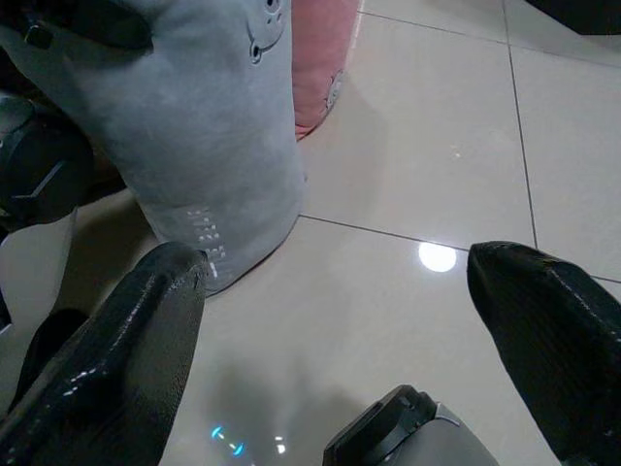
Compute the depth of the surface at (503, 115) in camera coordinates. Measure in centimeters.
about 74.9 centimeters

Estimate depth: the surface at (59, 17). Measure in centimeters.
about 22.8 centimeters

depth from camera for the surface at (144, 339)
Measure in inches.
about 2.6 inches

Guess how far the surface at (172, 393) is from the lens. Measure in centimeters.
about 8.0 centimeters

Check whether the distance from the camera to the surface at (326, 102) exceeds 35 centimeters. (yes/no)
yes

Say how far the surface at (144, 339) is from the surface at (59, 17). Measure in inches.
about 9.7 inches

